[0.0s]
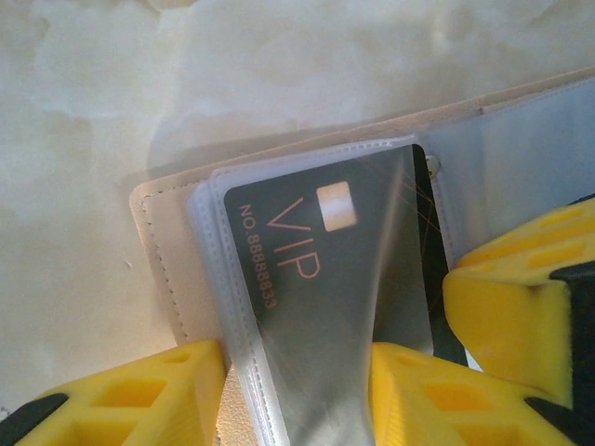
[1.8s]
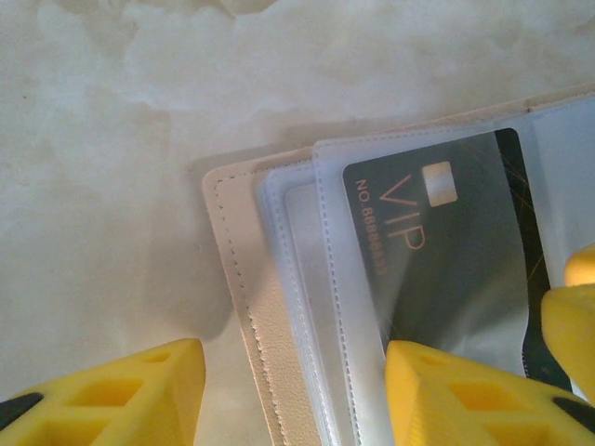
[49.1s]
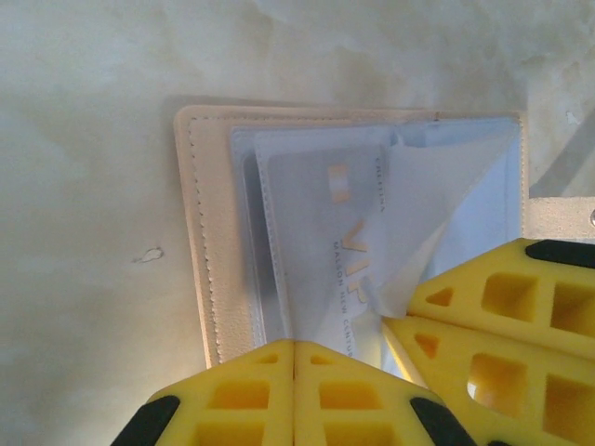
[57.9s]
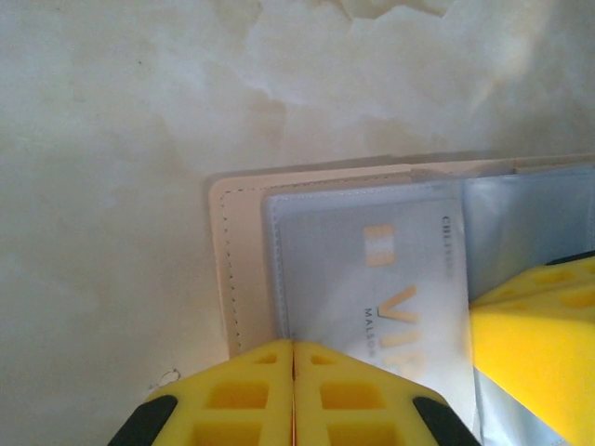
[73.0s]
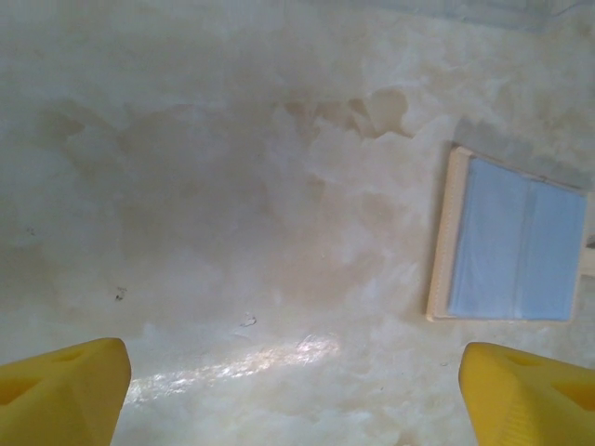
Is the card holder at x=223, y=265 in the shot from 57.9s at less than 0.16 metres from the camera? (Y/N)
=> Y
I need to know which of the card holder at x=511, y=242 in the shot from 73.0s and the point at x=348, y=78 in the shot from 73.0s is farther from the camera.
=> The farther one is the card holder at x=511, y=242 in the shot from 73.0s.
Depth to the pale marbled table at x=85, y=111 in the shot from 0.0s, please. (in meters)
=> Around 0.091 metres.
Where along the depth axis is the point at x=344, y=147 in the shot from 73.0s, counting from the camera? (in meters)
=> Somewhere near 0.187 metres.
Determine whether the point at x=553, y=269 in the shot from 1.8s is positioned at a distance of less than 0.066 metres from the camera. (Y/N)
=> N
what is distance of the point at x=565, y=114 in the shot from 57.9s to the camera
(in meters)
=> It's roughly 0.139 metres from the lens.
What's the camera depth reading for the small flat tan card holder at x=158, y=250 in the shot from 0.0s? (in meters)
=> Estimated at 0.095 metres.
